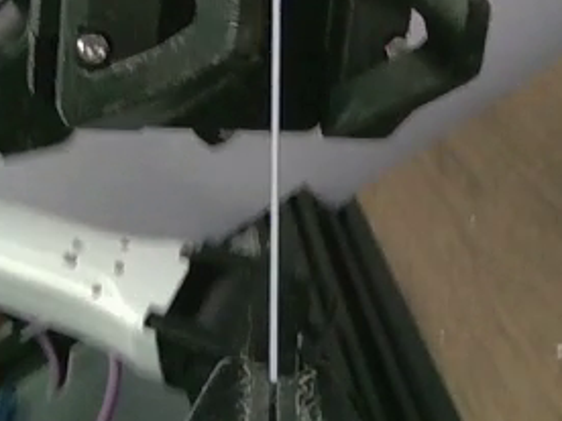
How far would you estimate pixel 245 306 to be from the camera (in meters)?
0.435

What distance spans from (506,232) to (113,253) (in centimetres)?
27.5

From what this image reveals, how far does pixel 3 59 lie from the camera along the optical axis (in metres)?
0.308

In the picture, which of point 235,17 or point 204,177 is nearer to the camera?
point 235,17

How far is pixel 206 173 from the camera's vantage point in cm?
77.2

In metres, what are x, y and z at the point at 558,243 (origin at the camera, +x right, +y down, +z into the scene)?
(0.180, 0.020, 0.526)

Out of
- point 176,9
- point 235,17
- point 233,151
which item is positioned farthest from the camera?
point 233,151

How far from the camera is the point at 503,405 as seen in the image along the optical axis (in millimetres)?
465

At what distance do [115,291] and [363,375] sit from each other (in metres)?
0.194

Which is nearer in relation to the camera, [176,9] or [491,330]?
[176,9]

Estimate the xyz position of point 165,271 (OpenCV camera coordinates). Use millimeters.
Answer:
(-64, 33, 448)

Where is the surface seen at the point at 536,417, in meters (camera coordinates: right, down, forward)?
(0.138, 0.111, 0.447)

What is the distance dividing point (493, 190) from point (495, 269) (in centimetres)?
8.3

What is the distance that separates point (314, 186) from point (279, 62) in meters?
0.586

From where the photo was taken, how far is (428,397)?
19.88 inches

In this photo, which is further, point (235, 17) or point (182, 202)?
point (182, 202)

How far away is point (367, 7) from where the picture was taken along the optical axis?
0.193m

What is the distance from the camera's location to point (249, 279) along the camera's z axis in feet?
1.464

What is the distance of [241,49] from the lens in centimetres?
12.9

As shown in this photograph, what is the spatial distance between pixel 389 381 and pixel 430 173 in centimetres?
20.3

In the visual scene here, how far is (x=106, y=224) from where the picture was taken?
2.578 feet

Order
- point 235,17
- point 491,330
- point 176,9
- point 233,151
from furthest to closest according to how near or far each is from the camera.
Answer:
1. point 233,151
2. point 491,330
3. point 176,9
4. point 235,17

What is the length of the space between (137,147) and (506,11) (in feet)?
1.208
